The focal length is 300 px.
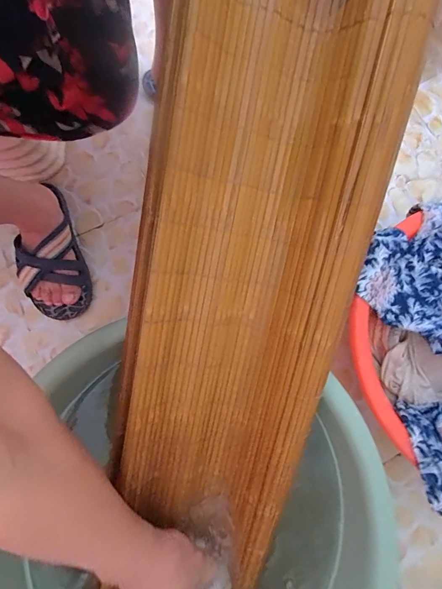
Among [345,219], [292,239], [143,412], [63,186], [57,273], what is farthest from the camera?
[63,186]

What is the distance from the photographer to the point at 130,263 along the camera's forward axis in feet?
1.877

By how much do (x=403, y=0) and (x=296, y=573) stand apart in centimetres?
60.3

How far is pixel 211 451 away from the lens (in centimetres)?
38.6

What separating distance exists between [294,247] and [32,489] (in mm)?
291

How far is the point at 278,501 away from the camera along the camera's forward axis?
351 millimetres

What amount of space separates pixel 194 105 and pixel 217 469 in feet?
1.334

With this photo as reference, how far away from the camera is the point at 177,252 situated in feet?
0.974

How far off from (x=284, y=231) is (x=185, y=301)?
0.418 feet

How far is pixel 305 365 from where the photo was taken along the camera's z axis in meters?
0.306

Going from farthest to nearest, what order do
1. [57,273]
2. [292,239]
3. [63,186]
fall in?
[63,186], [57,273], [292,239]

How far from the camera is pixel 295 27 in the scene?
250mm

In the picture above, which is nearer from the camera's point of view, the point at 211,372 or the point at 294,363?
the point at 294,363

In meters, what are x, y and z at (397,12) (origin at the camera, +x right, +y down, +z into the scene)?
(0.142, -0.227, 0.205)

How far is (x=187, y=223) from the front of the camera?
0.952 ft

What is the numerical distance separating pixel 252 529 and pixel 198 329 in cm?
23.8

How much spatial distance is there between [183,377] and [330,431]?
20.5 cm

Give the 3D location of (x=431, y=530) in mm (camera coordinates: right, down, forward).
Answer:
(323, 354, 464)

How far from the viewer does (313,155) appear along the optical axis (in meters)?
0.272

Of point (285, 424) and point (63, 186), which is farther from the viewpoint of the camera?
point (63, 186)

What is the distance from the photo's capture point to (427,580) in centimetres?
45.3

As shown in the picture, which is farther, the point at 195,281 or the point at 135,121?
the point at 135,121

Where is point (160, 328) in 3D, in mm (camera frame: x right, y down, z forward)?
(-60, 31, 317)
